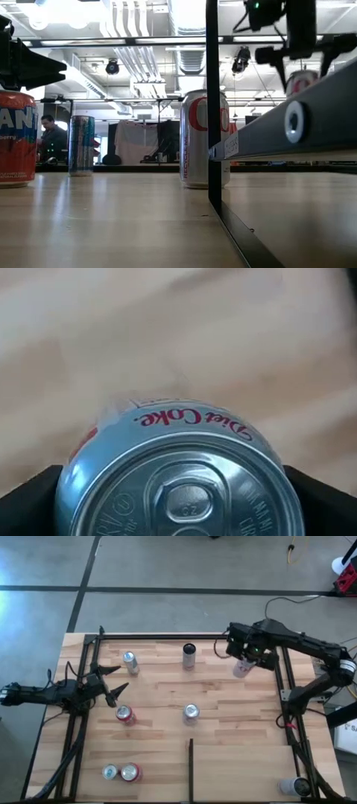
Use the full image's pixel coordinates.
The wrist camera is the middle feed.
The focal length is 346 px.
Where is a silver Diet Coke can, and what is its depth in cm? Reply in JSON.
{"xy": [179, 524], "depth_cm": 8.1}
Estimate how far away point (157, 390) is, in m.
0.29
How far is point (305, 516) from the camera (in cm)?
8.6
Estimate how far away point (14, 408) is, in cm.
29.4
